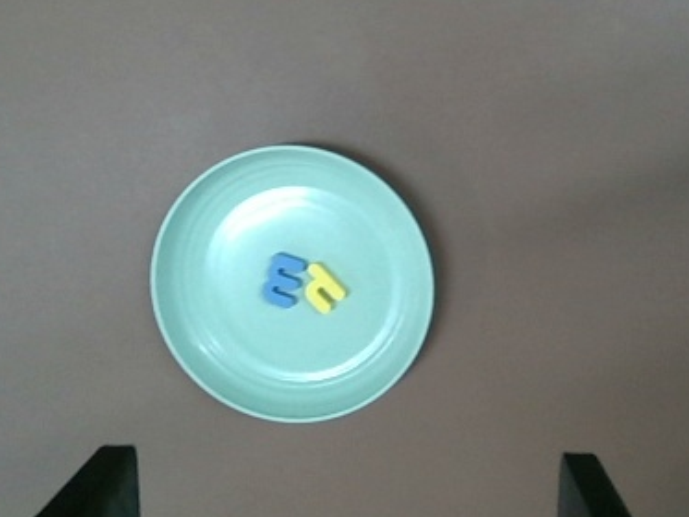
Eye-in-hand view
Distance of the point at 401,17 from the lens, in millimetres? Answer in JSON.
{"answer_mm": 484}
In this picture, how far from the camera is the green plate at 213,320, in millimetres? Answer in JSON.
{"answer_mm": 538}
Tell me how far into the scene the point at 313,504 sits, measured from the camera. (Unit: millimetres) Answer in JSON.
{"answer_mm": 567}
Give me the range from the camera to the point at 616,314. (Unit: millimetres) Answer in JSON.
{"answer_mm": 507}
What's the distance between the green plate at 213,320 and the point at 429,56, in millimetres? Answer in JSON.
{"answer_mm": 246}
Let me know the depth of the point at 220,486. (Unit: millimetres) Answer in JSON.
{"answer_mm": 574}
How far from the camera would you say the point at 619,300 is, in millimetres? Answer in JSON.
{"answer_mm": 504}
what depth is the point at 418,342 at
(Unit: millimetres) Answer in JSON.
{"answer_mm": 502}
